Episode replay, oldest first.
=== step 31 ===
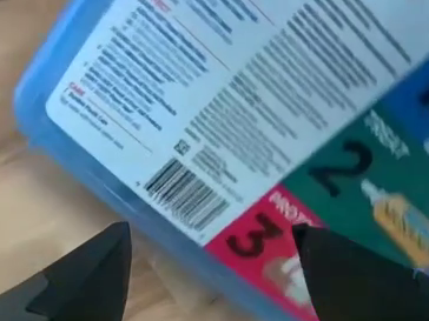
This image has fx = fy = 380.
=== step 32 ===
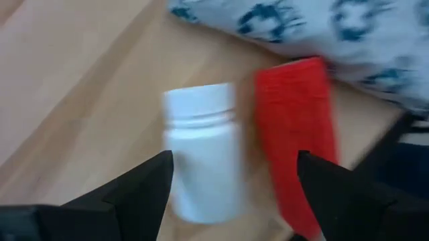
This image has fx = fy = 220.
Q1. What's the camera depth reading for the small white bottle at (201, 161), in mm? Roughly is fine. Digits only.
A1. 125

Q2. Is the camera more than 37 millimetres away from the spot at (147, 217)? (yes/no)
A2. yes

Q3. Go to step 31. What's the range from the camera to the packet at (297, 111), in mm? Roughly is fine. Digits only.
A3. 114

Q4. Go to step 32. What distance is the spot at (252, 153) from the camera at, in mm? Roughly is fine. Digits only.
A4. 169

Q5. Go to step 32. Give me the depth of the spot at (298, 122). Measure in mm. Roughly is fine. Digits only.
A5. 126

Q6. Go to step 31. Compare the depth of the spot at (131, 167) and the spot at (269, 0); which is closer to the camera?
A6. spot at (269, 0)

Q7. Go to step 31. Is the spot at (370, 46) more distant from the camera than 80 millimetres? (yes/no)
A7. yes

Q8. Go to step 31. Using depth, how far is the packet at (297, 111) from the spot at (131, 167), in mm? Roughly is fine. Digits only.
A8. 57

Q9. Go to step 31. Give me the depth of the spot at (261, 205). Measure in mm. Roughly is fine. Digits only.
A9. 128

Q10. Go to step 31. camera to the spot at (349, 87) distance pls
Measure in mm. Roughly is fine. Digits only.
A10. 109

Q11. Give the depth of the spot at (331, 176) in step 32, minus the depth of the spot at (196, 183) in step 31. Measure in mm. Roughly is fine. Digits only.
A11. -49

